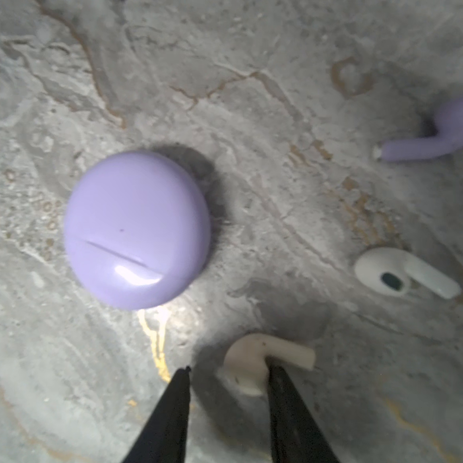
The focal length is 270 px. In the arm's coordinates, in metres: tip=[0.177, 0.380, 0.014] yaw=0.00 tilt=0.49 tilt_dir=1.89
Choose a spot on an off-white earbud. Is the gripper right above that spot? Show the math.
Off-white earbud: at (258, 359)
Spot straight below the gripper: (227, 380)
Error right in the picture ~ 0.011 m
Error up in the picture ~ 0.008 m
Picture right, in the arm's axes = (cos(yaw), sin(yaw)) = (cos(0.00), sin(0.00)) = (1.000, 0.000)
Picture up, in the arm's axes = (-sin(yaw), cos(yaw)) = (0.000, 1.000)
Move = error right * picture right + error up * picture up = 0.011 * (1.000, 0.000) + 0.008 * (0.000, 1.000) = (0.011, 0.008) m
Target = tip + move = (0.177, 0.380) + (0.011, 0.008) = (0.188, 0.388) m
Distance to move = sqrt(0.011**2 + 0.008**2) = 0.014 m
Lined up (within 0.02 m)? 0.014 < 0.02, so yes
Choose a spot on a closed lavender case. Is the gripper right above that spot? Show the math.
Closed lavender case: at (136, 229)
Spot straight below the gripper: (227, 380)
Error right in the picture ~ -0.025 m
Error up in the picture ~ 0.051 m
Picture right, in the arm's axes = (cos(yaw), sin(yaw)) = (cos(0.00), sin(0.00)) = (1.000, 0.000)
Picture up, in the arm's axes = (-sin(yaw), cos(yaw)) = (0.000, 1.000)
Move = error right * picture right + error up * picture up = -0.025 * (1.000, 0.000) + 0.051 * (0.000, 1.000) = (-0.025, 0.051) m
Target = tip + move = (0.177, 0.380) + (-0.025, 0.051) = (0.152, 0.431) m
Distance to move = sqrt((-0.025)**2 + 0.051**2) = 0.057 m
Lined up (within 0.02 m)? 0.057 >= 0.02, so no
